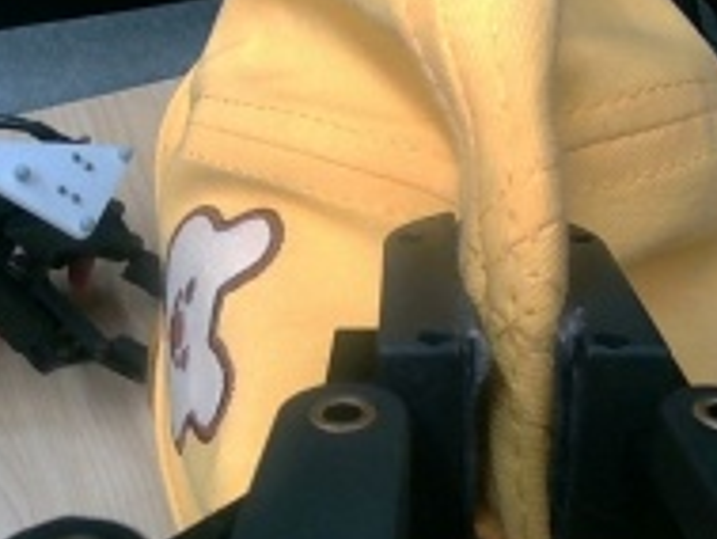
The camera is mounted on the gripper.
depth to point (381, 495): 0.062 meters.
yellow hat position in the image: (495, 138)
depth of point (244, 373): 0.132 meters.
